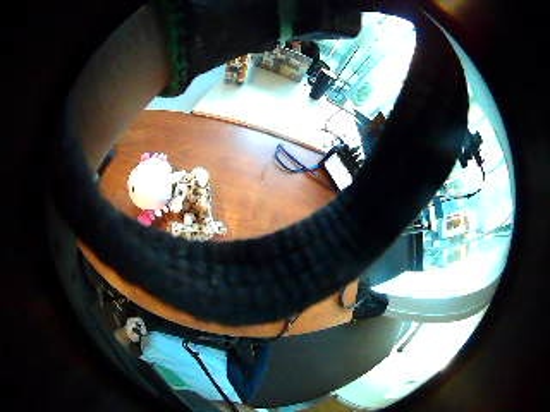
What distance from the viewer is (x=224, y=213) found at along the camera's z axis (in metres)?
0.31

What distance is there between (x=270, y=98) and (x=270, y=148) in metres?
0.27

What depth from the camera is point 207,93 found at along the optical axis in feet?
1.24

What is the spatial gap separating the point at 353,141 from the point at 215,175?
0.65 metres

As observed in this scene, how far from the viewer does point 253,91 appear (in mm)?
454

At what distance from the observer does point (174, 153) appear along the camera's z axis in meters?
0.30

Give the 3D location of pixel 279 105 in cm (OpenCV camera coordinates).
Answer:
(0.1, -39.3, 47.2)

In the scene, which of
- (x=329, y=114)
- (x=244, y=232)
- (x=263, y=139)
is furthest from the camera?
(x=329, y=114)

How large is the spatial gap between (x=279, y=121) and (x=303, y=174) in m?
0.23

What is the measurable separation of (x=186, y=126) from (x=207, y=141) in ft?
0.36

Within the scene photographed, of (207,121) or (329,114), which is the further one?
(329,114)

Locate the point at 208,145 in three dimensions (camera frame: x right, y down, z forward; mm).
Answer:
(-211, -161, 343)

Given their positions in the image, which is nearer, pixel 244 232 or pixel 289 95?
pixel 244 232

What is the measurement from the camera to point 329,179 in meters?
0.45

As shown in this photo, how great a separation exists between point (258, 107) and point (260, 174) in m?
0.29

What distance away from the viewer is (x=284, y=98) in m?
0.50

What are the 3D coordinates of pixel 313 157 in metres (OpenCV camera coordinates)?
(0.129, -0.155, 0.463)

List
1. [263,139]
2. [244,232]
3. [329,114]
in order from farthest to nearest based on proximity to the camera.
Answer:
[329,114]
[263,139]
[244,232]

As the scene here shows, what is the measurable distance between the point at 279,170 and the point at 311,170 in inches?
4.74

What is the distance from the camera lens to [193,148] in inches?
12.73

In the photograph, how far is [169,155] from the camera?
11.49 inches

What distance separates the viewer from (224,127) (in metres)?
0.38
